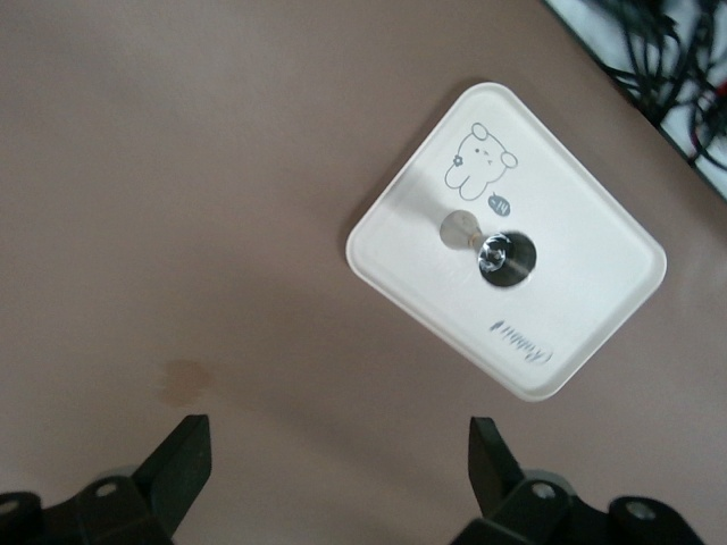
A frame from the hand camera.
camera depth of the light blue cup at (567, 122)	not visible
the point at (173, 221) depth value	0.405 metres
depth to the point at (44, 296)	0.411 metres
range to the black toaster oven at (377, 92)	not in frame
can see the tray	yes
